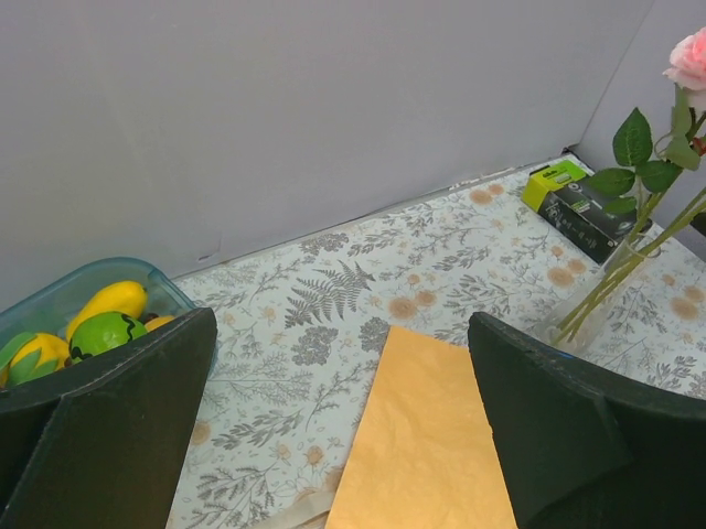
The spot at x=528, y=262 or the spot at x=175, y=348, which one's closer?
the spot at x=175, y=348
Which one is deeper in the image, the spot at x=632, y=51 or the spot at x=235, y=120?
the spot at x=632, y=51
Length of the straight line joining the spot at x=175, y=348 and the spot at x=632, y=51?
36.4 inches
Let me know the depth of the spot at x=418, y=34.
22.1 inches
How far off is the spot at x=429, y=359 from whoever took this picture?
22.8 inches
